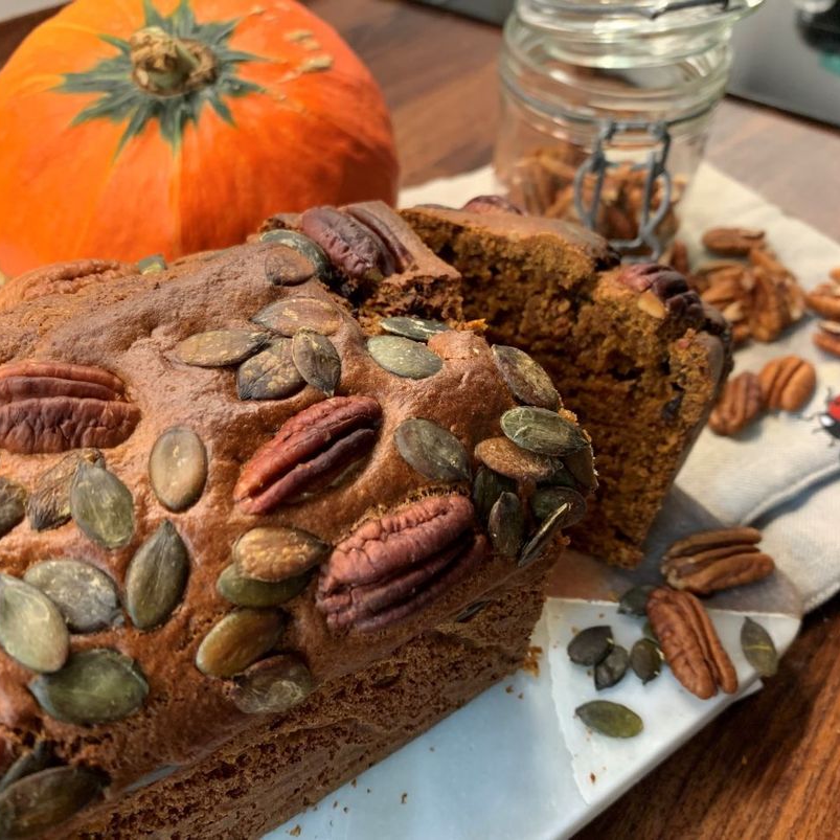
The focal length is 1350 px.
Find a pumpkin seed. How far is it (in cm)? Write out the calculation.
Location: (92, 687)
Edges: (33, 696), (145, 681)
Size in the image = sqrt((145 - 33)**2 + (696 - 681)**2) = 113 px
Physical size ~ 1.9 cm
Distance from the camera = focal length * physical size / size in the image = 1350 * 1.9 / 113 = 22.7 cm
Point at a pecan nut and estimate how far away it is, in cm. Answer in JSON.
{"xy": [49, 409], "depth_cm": 23.6}
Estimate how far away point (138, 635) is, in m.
0.228
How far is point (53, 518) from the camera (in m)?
0.231
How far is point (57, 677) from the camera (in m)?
0.223
